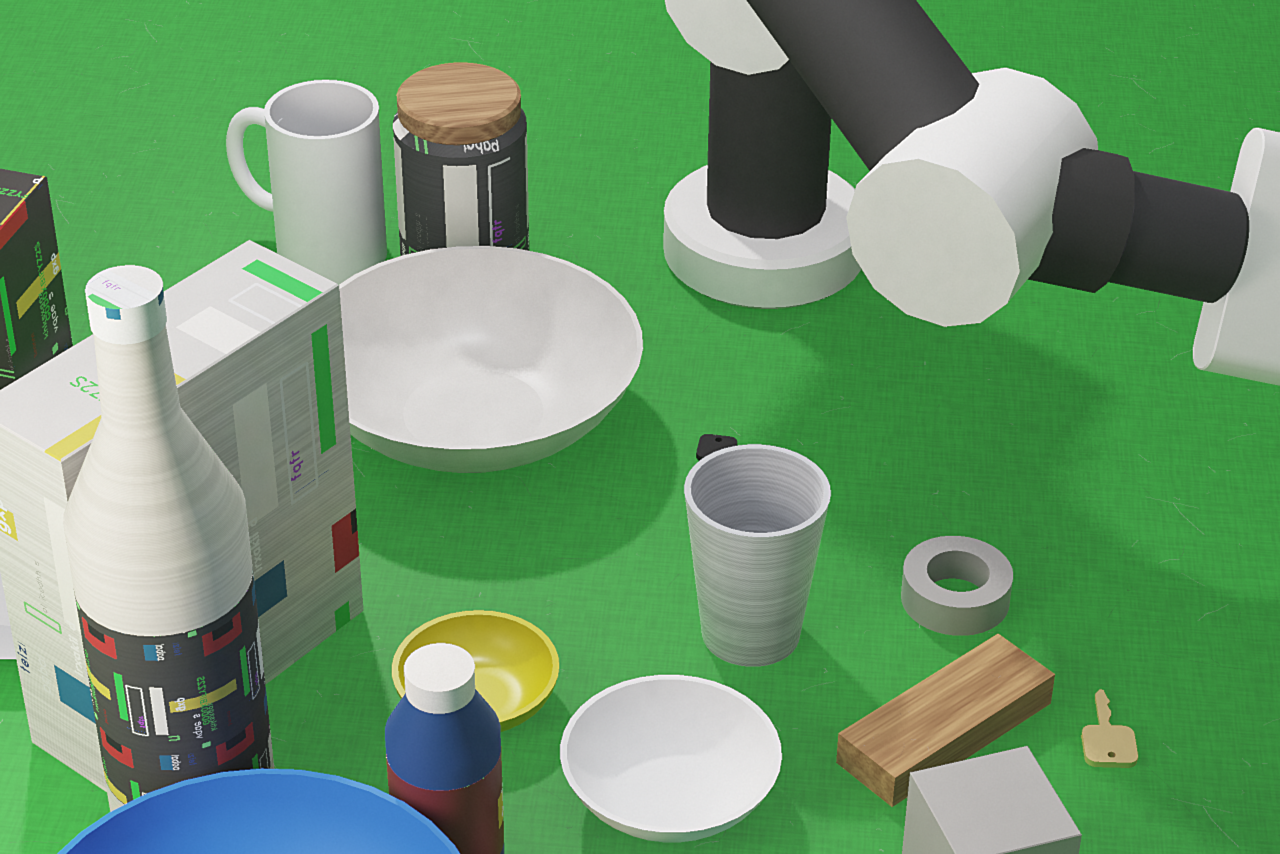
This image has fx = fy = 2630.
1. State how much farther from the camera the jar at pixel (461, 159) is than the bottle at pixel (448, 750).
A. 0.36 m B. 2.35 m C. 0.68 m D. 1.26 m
A. 0.36 m
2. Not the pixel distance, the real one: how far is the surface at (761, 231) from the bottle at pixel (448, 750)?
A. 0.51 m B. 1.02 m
A. 0.51 m
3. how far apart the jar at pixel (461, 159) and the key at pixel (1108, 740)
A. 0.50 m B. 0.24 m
A. 0.50 m
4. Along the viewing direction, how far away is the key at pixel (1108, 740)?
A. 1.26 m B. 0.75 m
A. 1.26 m
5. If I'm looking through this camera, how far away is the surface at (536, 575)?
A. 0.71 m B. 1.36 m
B. 1.36 m
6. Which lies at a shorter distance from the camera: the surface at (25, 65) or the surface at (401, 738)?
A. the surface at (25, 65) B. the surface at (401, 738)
B. the surface at (401, 738)
